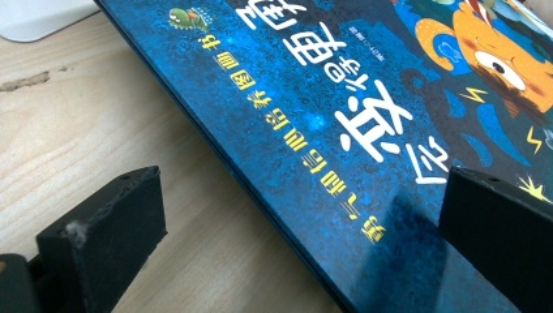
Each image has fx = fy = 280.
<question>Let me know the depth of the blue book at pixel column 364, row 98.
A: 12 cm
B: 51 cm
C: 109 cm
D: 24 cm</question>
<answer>A</answer>
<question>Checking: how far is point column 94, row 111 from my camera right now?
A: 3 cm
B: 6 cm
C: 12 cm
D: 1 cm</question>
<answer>C</answer>
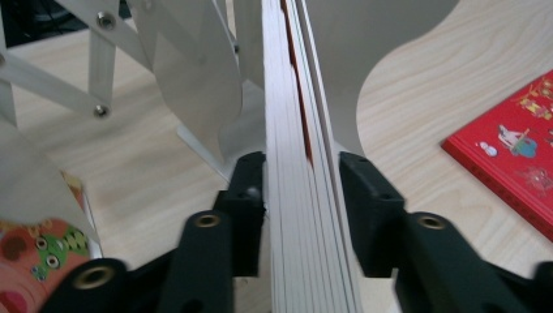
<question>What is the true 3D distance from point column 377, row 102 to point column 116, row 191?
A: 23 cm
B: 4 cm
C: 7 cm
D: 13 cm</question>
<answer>A</answer>
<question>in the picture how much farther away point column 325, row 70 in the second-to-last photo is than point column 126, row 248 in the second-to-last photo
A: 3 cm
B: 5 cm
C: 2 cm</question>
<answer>B</answer>
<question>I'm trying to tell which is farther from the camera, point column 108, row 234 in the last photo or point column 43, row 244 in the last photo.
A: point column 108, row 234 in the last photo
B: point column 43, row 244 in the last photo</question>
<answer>A</answer>
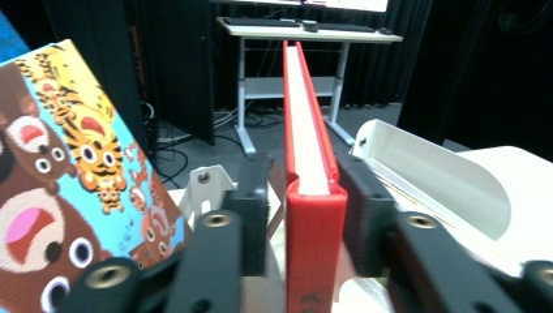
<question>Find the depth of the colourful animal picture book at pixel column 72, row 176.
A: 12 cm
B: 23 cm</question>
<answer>A</answer>
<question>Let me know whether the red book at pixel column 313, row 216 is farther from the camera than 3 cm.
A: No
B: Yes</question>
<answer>B</answer>
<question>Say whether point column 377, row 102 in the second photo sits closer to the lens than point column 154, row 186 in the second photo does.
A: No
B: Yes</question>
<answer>A</answer>
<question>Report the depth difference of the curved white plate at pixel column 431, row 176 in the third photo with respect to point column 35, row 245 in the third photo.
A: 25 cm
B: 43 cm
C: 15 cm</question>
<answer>C</answer>
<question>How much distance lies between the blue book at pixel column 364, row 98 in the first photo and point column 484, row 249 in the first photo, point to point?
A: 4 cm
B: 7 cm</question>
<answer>B</answer>
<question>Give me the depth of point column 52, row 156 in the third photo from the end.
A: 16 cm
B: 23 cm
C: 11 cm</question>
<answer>C</answer>
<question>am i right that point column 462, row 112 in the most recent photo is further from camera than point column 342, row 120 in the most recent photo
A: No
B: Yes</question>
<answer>A</answer>
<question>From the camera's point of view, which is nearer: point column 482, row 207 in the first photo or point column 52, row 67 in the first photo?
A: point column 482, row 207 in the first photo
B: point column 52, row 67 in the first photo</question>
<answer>A</answer>
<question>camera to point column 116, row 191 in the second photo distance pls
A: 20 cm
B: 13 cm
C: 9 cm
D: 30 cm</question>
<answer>A</answer>
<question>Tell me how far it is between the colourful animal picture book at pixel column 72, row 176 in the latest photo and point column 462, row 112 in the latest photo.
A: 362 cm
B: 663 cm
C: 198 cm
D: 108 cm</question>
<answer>C</answer>
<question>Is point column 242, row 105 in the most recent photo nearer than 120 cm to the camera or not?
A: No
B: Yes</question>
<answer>A</answer>
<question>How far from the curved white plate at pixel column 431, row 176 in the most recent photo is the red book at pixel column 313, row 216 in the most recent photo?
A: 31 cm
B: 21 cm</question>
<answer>B</answer>
